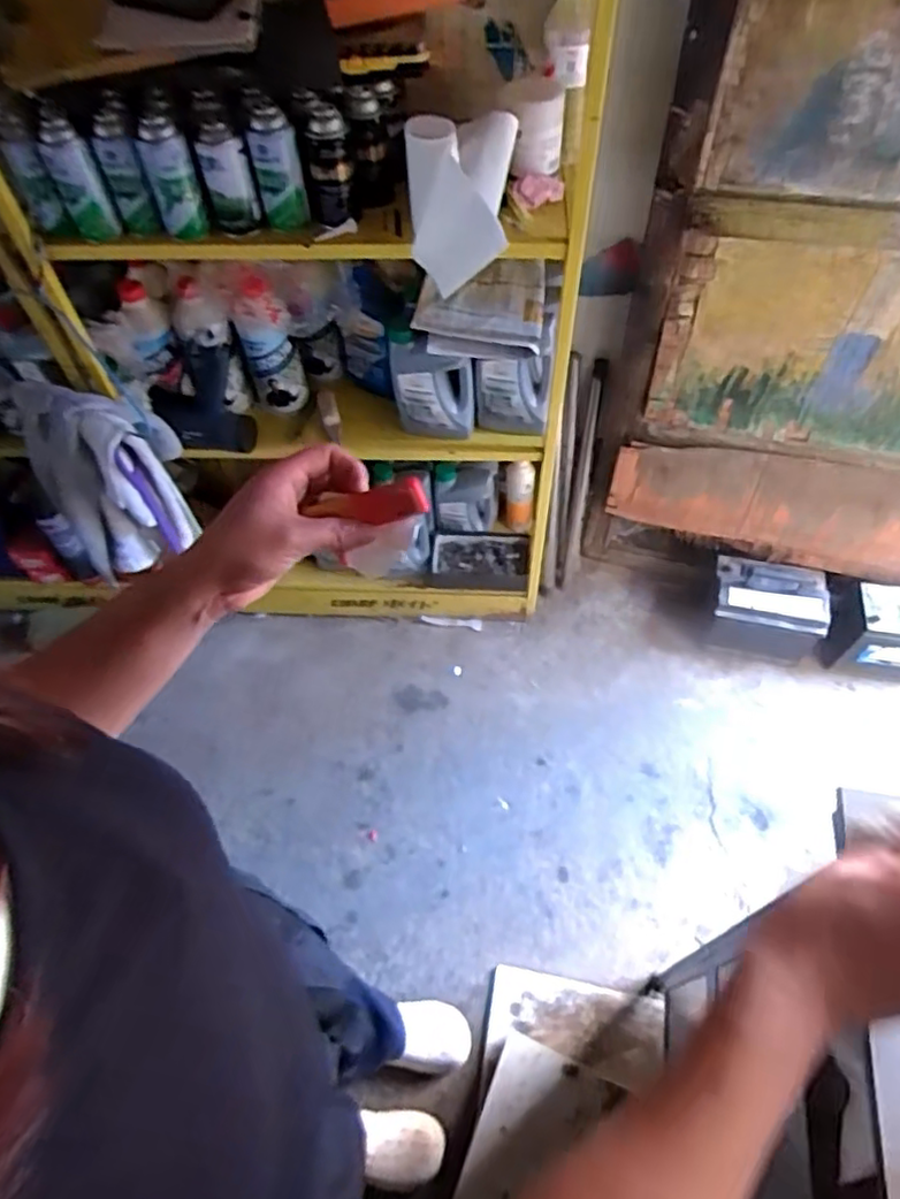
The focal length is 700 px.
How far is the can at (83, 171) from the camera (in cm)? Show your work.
Opposite edges: (43, 100), (108, 241)
Physical size ≈ 20.9 cm
Apparent size = √((108 − 43)² + (241 − 100)²) = 155 px
Depth = focal length × physical size / apparent size = 700 × 20.9 / 155 = 94.4 cm
